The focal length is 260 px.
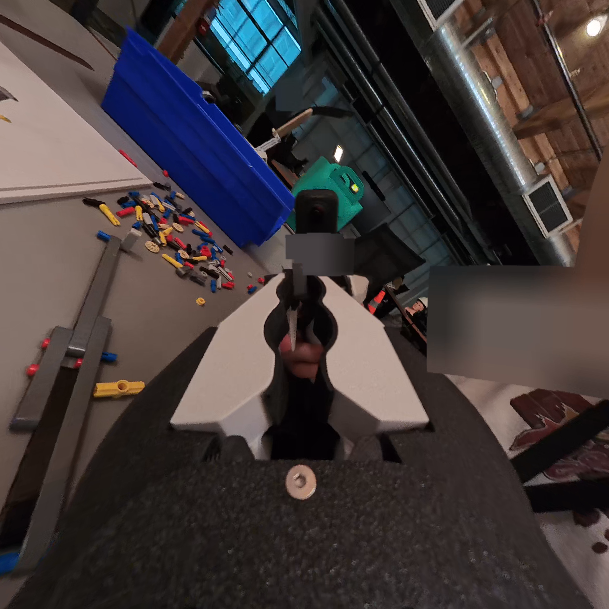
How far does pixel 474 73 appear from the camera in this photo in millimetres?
2698

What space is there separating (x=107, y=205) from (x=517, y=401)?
1.469 feet

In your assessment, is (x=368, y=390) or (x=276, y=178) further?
(x=276, y=178)

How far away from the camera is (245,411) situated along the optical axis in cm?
6.7

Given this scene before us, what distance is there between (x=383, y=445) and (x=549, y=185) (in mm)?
4338

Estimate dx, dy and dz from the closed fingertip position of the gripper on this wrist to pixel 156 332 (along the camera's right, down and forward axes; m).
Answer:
(-0.114, 0.036, 0.043)

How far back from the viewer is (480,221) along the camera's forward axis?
15.752ft

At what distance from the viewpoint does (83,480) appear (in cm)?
5.4

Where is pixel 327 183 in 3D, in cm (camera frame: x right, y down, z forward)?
(10.9, -58.0, 122.7)

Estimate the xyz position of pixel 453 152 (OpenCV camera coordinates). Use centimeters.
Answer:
(254.7, -261.3, 438.0)

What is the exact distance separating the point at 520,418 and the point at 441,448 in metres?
0.266

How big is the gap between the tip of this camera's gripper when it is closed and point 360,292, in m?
0.037

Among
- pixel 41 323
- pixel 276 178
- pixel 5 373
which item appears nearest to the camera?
pixel 5 373

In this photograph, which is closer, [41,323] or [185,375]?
[185,375]

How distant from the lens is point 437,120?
4.217 m

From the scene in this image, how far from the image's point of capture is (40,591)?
4.0cm

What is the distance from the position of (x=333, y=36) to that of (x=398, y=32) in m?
1.621

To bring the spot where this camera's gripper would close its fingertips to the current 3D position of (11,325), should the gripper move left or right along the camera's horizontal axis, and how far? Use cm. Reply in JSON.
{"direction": "left", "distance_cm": 15.1}

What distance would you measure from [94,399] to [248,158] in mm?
538

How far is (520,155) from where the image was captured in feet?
9.808

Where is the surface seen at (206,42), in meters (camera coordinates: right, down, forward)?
(-1.680, -4.521, 4.401)

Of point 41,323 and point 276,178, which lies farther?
point 276,178

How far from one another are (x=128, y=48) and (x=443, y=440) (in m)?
0.505

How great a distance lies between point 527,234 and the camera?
3.592 metres

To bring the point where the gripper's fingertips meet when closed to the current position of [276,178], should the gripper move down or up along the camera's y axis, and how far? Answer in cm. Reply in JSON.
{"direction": "up", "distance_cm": 25.4}

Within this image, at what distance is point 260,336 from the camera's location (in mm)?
91

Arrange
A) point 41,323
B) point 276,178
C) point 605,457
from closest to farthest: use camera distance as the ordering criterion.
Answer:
1. point 41,323
2. point 605,457
3. point 276,178
